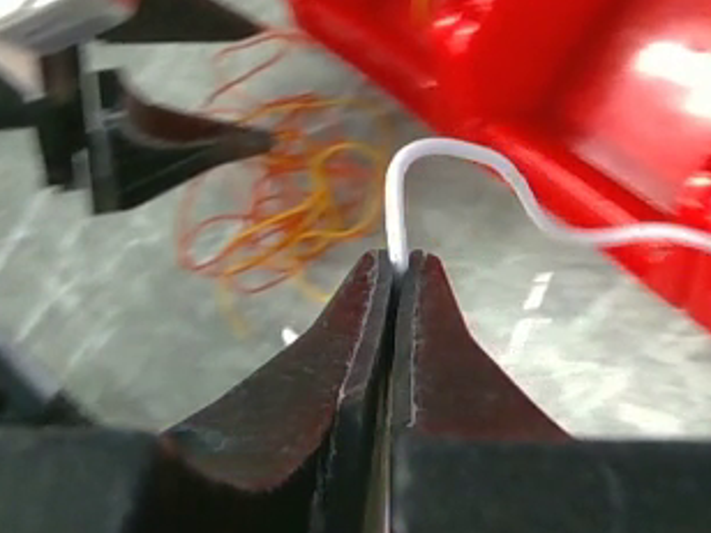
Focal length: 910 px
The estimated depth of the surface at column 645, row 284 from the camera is 344 millimetres.
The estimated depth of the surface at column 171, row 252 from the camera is 552 millimetres.
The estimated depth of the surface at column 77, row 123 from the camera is 352 millimetres.
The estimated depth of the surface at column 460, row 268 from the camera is 432 millimetres.
